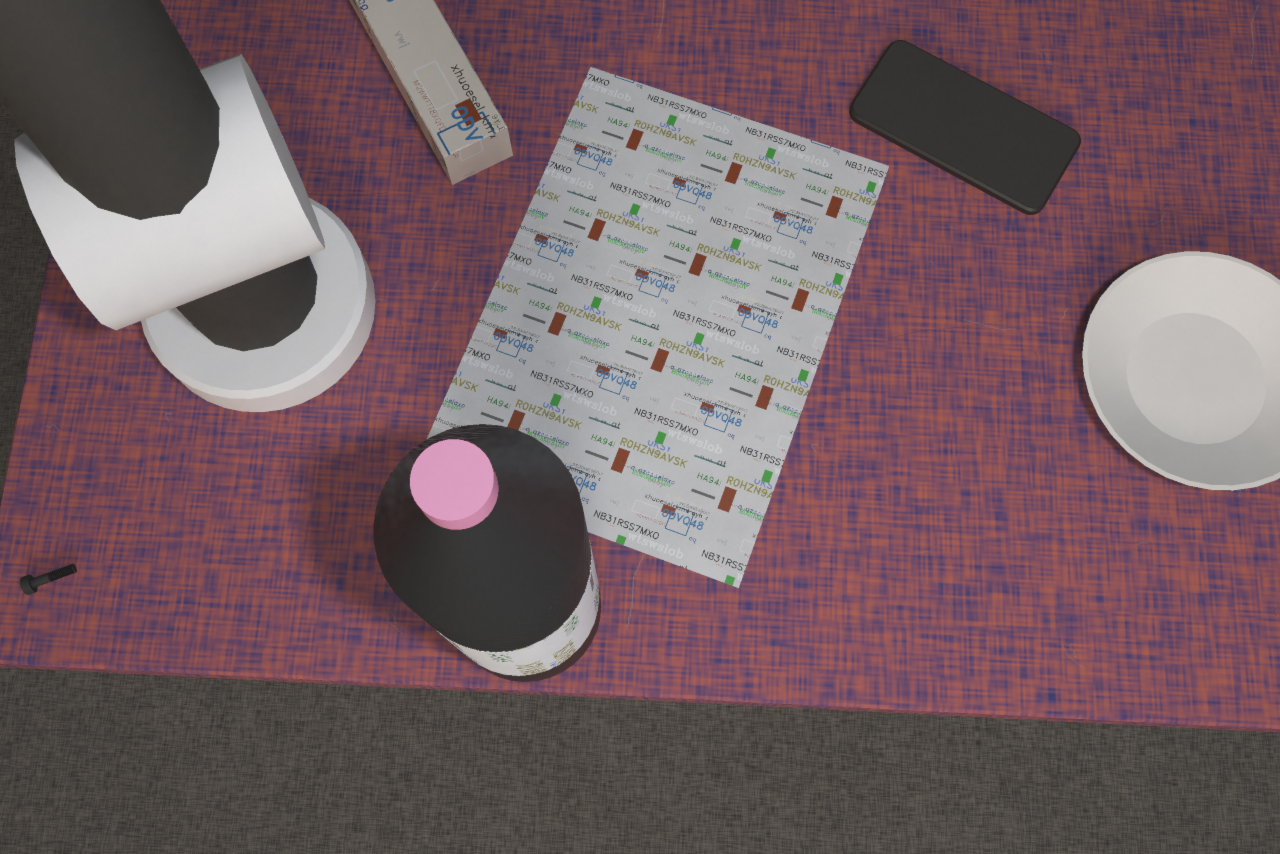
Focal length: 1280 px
**What's the depth of the spot at pixel (x=1196, y=297) in this frame, in cm?**
80.1 cm.

**What is the depth value of the bottle at (x=492, y=549), in cm?**
48.7 cm.

**What distance separates the plate at (x=1191, y=368) from the bolt at (x=33, y=582), in cm?**
71.2 cm.

**Camera-to-spot at pixel (x=52, y=218) range, in cm?**
59.7 cm.

**Tell me the distance from the viewpoint to the plate at (x=1191, y=368). I need it in cm.**
79.2 cm.

**How far away from the viewer does the bolt at (x=33, y=582) sit, in cm?**
75.1 cm.

